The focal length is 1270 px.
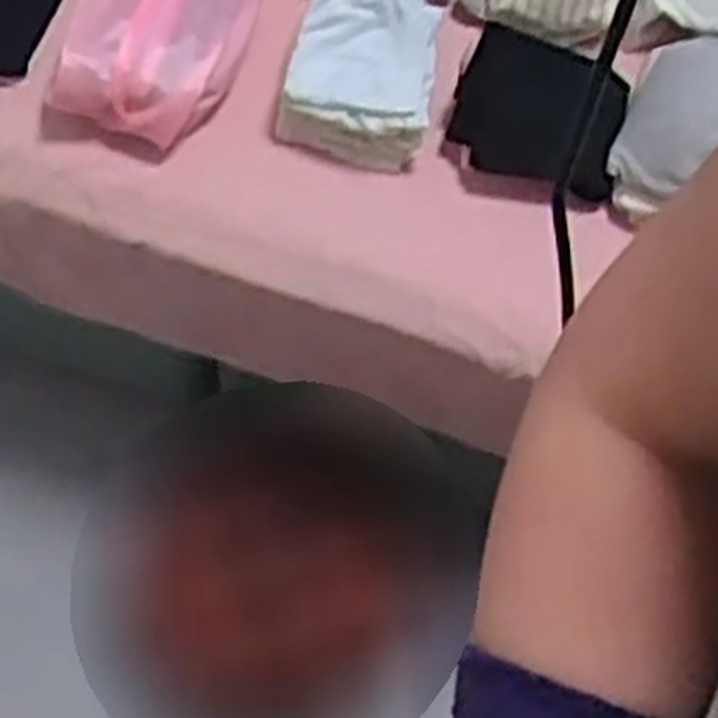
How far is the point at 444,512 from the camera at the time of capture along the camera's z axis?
1.33m

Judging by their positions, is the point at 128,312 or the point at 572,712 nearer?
the point at 572,712

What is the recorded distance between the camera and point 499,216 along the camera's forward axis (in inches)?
36.73

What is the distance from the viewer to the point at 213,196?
92.7 cm

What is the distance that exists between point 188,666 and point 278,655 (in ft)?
0.32

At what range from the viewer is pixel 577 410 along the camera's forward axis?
0.39 meters

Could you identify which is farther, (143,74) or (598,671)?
(143,74)

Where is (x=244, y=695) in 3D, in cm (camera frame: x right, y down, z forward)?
(-12.6, 36.6, 139.2)

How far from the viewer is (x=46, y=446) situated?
139.0 centimetres

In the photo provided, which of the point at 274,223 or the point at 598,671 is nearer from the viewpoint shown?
the point at 598,671

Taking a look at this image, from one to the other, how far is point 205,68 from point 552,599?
2.022ft

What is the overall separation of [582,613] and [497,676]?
0.106ft

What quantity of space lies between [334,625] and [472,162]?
61.7 cm

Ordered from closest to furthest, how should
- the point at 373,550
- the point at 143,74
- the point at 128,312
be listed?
1. the point at 143,74
2. the point at 128,312
3. the point at 373,550

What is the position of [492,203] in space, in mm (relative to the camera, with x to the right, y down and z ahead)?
(98, -115, 937)

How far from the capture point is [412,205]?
941mm

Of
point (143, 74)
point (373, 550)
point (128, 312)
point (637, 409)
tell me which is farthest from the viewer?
point (373, 550)

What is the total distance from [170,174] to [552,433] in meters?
0.59

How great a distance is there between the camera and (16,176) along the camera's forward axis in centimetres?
93.3

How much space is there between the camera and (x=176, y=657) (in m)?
1.35

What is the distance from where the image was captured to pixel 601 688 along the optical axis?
1.272 feet

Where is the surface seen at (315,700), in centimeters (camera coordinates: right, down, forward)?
(-4.9, 37.5, 141.1)

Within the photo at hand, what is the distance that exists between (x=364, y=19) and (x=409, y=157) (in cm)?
10.6
